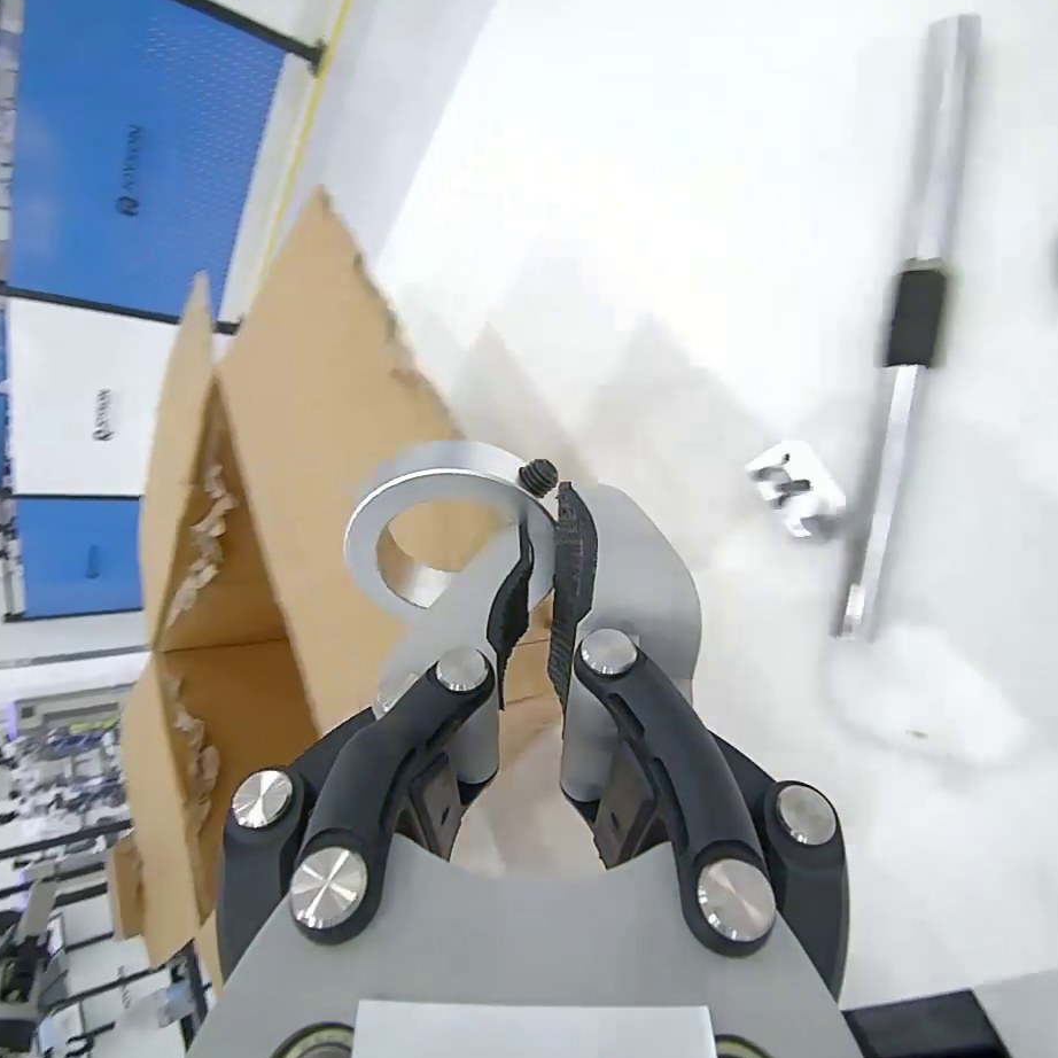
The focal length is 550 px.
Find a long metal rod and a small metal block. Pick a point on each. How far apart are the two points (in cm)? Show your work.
Long metal rod: pixel (907, 318), depth ≈ 18.2 cm
Small metal block: pixel (793, 489), depth ≈ 22.8 cm
Gap across the image ≈ 6.1 cm
Depth gap = 22.8 − 18.2 = 4.6 cm
Straight-line distance = √(gap across the image² + depth gap²) = √(6.1² + 4.6²) = 7.6 cm
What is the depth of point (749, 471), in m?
0.243
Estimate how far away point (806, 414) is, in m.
0.224
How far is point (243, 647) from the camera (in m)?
0.530
